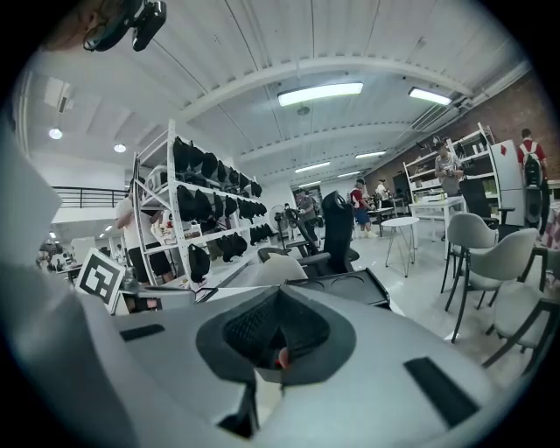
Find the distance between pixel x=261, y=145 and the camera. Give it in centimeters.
It's about 294.9 cm away.
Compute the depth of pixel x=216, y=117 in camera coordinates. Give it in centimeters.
172.2 cm, roughly.
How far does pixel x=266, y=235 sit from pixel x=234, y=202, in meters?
The distance is about 1.113 m.
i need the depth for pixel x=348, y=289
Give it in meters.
The depth is 0.273 m.
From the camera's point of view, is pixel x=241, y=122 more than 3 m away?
nope
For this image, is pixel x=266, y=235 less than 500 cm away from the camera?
yep
